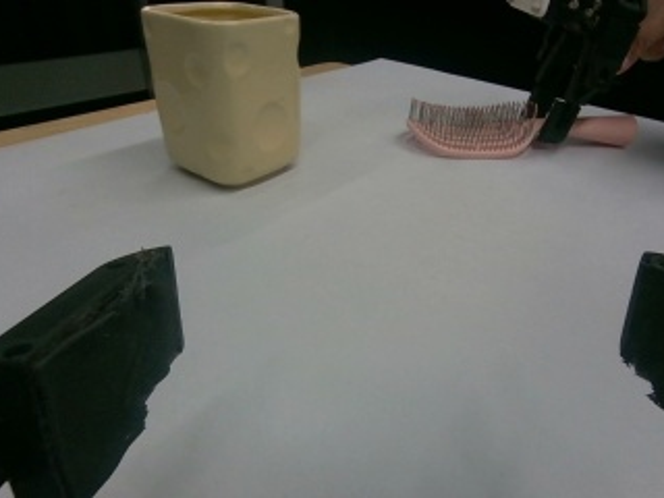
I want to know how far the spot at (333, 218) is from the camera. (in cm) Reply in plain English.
The estimated depth of the spot at (333, 218) from the camera is 30.2 centimetres.
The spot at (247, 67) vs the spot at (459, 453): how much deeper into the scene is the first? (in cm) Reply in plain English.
Relative to the camera, the spot at (247, 67) is deeper than the spot at (459, 453) by 11.9 centimetres.
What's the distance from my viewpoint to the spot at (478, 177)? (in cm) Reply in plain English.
From the look of it, the spot at (478, 177) is 36.3 centimetres from the camera.
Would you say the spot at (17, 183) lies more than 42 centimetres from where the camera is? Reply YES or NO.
NO.
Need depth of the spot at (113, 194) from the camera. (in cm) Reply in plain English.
The depth of the spot at (113, 194) is 32.0 centimetres.
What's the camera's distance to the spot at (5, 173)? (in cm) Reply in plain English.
In this image, the depth of the spot at (5, 173) is roughly 33.9 centimetres.
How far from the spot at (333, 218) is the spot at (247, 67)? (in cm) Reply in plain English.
The distance of the spot at (247, 67) from the spot at (333, 218) is about 10.9 centimetres.
